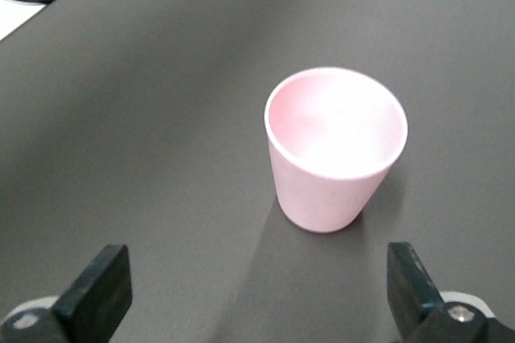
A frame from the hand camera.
### In the gripper's own frame, what is the left/right and up/down move toward the cup?
Options: 4.1 centimetres to the right / 3.7 centimetres up | 4.1 centimetres to the left / 3.7 centimetres down | 4.1 centimetres to the left / 3.7 centimetres up | 4.1 centimetres to the right / 3.7 centimetres down
4.1 centimetres to the right / 3.7 centimetres up

### After going 8 centimetres forward, am I still short of the cup?
Options: No | Yes
Yes

